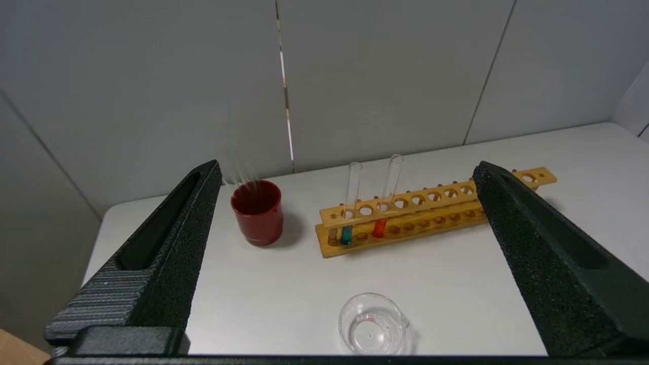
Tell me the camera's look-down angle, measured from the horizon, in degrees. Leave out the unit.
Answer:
46
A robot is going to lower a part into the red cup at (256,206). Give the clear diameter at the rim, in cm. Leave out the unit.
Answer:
7.2
